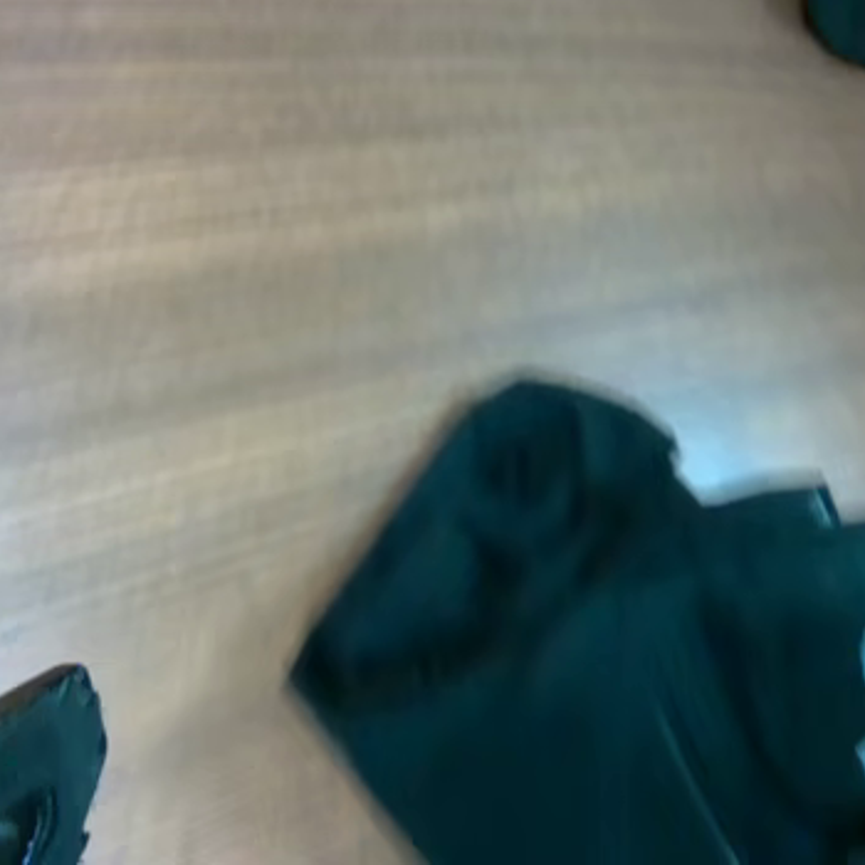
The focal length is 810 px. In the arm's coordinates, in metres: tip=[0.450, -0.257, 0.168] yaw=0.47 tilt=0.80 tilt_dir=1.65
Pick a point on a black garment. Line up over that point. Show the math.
Black garment: pixel (582, 688)
Going straight down, the gripper lands at: (284, 667)
Gap right in the picture ≈ 0.101 m
Gap up in the picture ≈ -0.006 m
Picture right, in the arm's axes = (cos(yaw), sin(yaw)) = (cos(0.47), sin(0.47)) = (0.892, 0.453)
Picture up, in the arm's axes = (-sin(yaw), cos(yaw)) = (-0.453, 0.892)
Move = gap right * picture right + gap up * picture up = 0.101 * (0.892, 0.453) + (-0.006) * (-0.453, 0.892) = (0.093, 0.040) m
Goal = tip + move = (0.450, -0.257) + (0.093, 0.040) = (0.543, -0.217) m
Length of the move = sqrt(0.093^2 + 0.040^2) = 0.101 m
Lined up before the move (within 0.02 m)? 0.101 >= 0.02, so no
